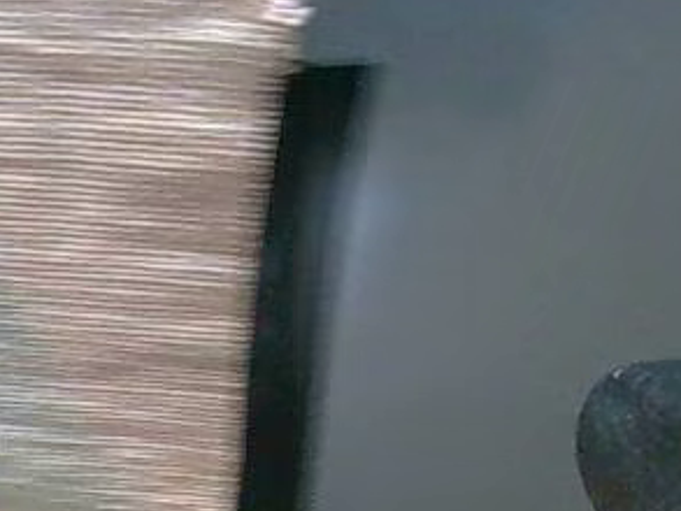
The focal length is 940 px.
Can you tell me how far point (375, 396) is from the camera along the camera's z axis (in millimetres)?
194

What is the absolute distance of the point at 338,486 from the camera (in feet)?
0.684

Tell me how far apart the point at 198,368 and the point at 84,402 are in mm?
26

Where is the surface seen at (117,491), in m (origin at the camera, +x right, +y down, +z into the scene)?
(-0.050, 0.053, 0.207)

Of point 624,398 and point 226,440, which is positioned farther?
point 226,440

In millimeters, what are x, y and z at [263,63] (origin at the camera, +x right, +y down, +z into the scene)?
(-13, -31, 156)

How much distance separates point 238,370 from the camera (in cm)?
18.8

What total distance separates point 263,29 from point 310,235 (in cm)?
3.9

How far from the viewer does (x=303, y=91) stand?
0.523 feet

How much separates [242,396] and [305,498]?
3.4 centimetres

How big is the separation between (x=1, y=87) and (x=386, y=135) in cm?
6.5

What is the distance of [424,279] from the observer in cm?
18.1

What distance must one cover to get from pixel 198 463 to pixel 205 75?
0.290ft

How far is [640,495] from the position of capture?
94mm

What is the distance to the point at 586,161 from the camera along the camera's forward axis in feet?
0.561

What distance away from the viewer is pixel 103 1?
0.149 m

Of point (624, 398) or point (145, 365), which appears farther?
point (145, 365)

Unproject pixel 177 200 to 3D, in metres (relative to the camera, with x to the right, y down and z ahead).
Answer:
(-0.029, -0.010, 0.165)

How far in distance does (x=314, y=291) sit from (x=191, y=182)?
0.033 metres

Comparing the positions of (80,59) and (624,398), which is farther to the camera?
(80,59)

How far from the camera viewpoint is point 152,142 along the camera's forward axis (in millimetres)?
159
